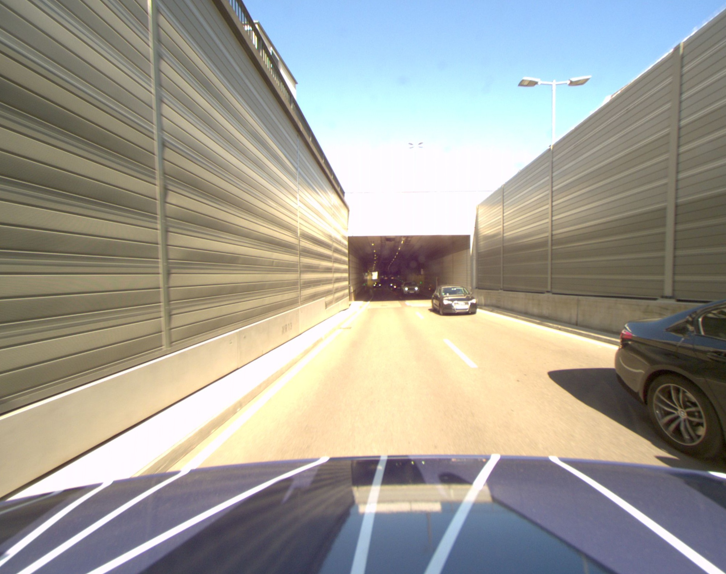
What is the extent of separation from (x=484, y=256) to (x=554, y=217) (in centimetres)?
864

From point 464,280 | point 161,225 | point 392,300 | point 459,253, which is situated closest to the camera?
point 161,225

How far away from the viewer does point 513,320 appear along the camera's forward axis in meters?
12.7

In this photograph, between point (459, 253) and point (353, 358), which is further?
point (459, 253)

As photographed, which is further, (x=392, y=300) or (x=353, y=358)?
(x=392, y=300)

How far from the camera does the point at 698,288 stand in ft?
18.5

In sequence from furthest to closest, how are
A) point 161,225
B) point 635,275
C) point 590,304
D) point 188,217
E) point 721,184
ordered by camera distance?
point 590,304 → point 635,275 → point 721,184 → point 188,217 → point 161,225

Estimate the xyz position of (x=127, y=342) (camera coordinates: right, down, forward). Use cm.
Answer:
(-240, 57, 355)

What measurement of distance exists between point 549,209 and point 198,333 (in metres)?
11.5

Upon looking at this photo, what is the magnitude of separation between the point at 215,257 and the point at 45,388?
2.85 metres

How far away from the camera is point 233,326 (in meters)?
5.77

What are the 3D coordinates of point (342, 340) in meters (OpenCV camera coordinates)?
(-0.59, 1.66, 10.28)

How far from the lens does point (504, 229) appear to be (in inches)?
624

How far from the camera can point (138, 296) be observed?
3.70 metres

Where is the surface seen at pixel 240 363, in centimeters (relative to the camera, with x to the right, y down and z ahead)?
(-211, 134, 592)

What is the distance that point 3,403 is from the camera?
7.99 ft

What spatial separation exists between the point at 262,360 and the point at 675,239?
861 centimetres

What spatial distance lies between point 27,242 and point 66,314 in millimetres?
625

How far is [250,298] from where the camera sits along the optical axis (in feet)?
21.3

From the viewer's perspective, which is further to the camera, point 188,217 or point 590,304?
point 590,304

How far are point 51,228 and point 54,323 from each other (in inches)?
30.1

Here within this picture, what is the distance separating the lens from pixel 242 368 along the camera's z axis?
6.02 metres

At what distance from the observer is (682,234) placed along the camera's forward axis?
5.97 metres
